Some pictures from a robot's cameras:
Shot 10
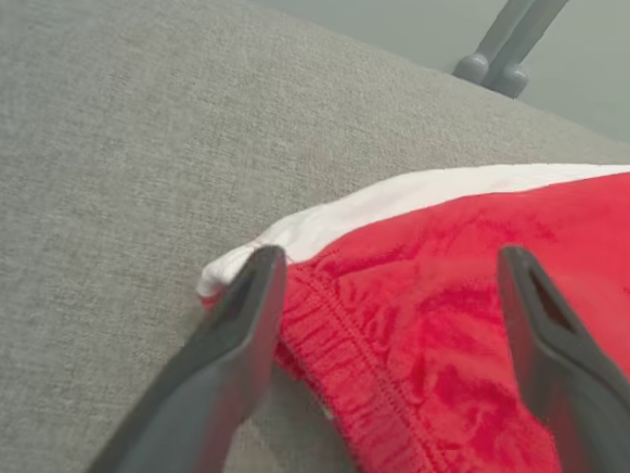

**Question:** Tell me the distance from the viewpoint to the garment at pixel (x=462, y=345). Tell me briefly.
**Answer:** Its depth is about 15.5 cm.

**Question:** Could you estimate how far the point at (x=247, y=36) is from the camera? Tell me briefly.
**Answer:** Approximately 27.8 cm.

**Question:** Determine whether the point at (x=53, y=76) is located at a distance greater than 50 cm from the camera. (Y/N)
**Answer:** N

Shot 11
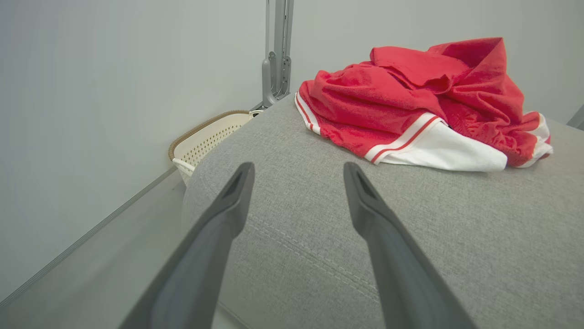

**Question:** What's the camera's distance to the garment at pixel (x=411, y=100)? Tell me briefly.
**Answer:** Depth: 23.4 cm.

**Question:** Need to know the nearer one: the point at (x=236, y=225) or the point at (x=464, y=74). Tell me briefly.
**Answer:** The point at (x=236, y=225), it seems.

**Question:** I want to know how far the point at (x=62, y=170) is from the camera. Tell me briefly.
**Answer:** The camera is 37.5 cm from the point at (x=62, y=170).

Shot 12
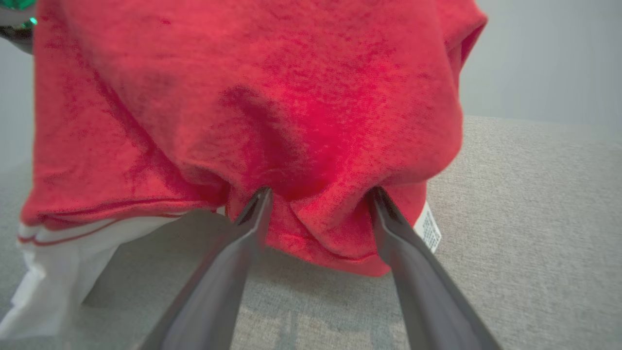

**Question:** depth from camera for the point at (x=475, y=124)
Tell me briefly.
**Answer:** The camera is 30.5 cm from the point at (x=475, y=124).

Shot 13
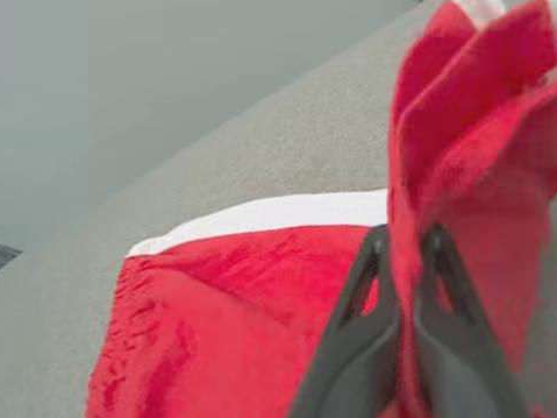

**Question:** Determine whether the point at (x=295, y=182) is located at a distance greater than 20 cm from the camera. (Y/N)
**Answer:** Y

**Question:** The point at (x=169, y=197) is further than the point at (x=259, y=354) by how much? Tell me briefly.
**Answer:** Estimated 18.1 cm.

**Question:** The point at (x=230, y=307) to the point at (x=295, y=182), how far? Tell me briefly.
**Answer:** About 8.7 cm apart.

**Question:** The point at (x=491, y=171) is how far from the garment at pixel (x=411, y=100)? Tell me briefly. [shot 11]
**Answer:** It comes to 12.5 cm.

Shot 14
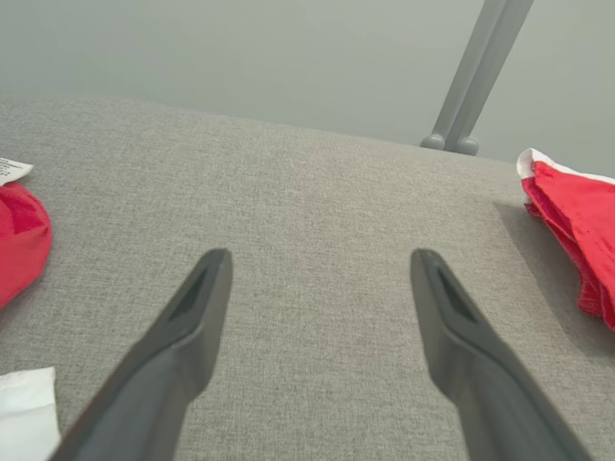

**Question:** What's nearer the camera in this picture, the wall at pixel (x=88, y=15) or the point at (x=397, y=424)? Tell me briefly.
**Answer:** The nearer one is the point at (x=397, y=424).

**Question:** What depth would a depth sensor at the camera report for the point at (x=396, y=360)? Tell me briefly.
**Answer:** That's 21.9 cm.

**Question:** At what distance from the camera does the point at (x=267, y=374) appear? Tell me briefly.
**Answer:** Close to 20.1 cm.

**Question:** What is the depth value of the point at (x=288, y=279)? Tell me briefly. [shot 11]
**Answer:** Its depth is about 20.1 cm.

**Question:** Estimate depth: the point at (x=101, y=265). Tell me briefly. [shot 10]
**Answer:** 17.0 cm or so.

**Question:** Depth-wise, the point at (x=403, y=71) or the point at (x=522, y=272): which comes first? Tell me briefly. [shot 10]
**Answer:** Going with the point at (x=522, y=272).

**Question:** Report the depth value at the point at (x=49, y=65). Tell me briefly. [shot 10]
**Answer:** The depth is 21.5 cm.

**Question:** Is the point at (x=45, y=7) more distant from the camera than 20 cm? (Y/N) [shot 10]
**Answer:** Y

